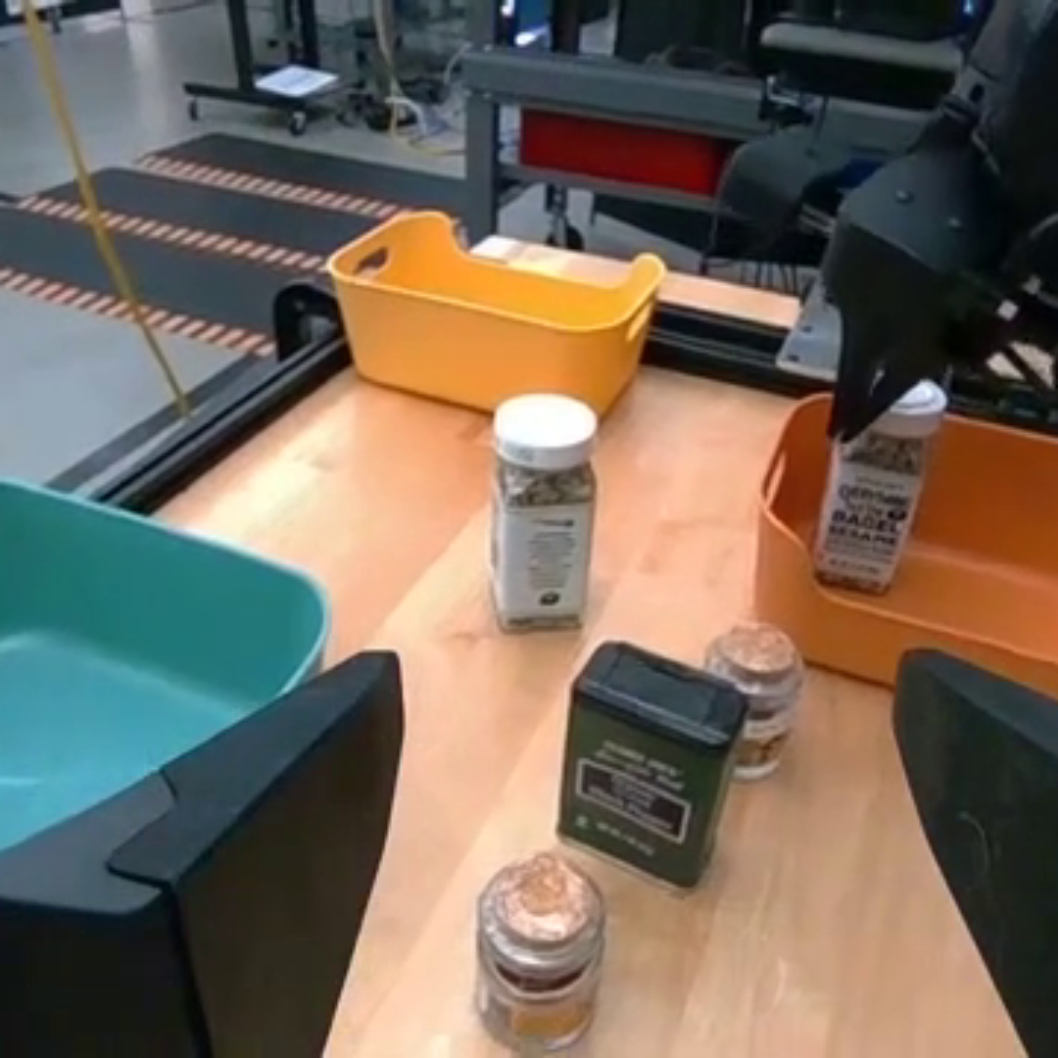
Is the white cap near (x=539, y=424) too wide to fit between the fingers when they open to 2 cm? (yes/no) Answer: Yes
For reaching the white cap near (x=539, y=424), does the small jar near (x=539, y=900) go up or down in the picture? Answer: Up
